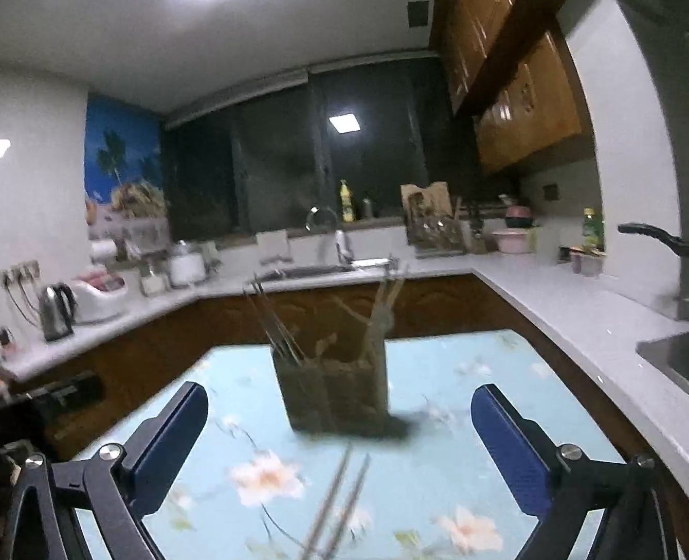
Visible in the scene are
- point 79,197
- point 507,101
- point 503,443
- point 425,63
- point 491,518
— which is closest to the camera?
point 503,443

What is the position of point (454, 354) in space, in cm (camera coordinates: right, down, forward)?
(23.0, 15.3, 61.8)

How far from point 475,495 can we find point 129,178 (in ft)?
8.35

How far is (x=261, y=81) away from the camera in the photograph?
79.29 inches

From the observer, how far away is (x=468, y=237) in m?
1.77

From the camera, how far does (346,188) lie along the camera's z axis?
75.20 inches

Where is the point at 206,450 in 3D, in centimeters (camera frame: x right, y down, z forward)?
(-20.4, 25.0, 38.7)

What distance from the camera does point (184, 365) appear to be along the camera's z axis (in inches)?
56.83

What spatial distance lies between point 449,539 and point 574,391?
0.37m

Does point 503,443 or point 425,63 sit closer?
point 503,443

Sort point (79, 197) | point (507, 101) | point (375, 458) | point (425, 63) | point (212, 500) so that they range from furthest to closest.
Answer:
point (425, 63), point (79, 197), point (507, 101), point (375, 458), point (212, 500)

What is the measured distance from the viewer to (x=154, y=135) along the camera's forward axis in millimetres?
2096

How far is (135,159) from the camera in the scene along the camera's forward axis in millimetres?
1903

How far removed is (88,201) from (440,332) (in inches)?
87.15

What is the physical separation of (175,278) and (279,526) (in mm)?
1927

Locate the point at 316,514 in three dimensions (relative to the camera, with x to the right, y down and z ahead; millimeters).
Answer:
(-28, 248, 268)

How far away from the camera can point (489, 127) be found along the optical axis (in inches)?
58.31

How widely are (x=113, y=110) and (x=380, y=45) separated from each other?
1969 millimetres

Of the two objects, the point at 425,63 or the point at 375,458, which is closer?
the point at 375,458

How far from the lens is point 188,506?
0.27 meters

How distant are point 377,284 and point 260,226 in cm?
118.5

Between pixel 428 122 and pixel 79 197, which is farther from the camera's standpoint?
pixel 428 122

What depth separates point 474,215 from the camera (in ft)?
5.36
